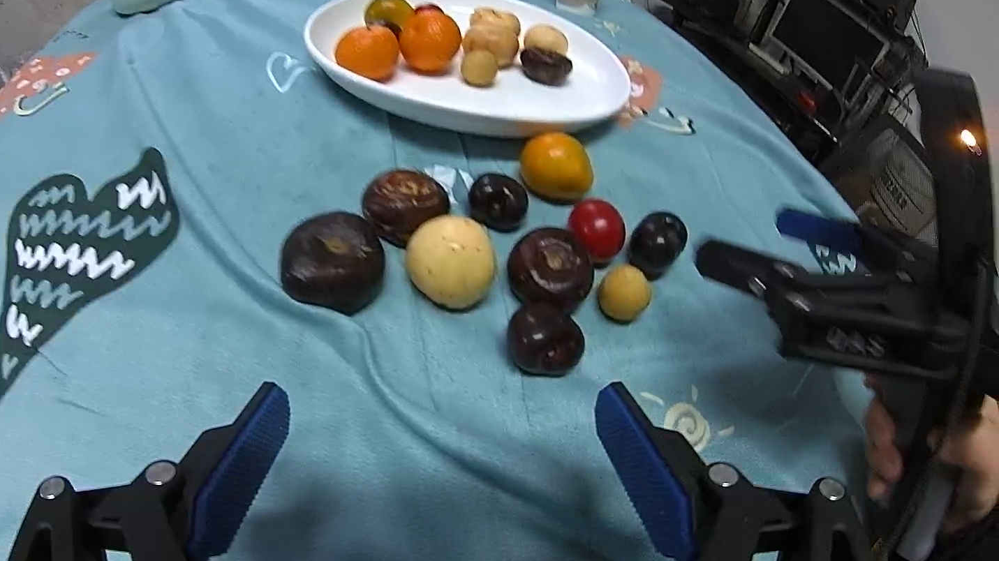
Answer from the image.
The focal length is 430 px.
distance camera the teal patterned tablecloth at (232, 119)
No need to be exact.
247 millimeters
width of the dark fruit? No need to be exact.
43 millimeters
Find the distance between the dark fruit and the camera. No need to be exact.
165 millimeters
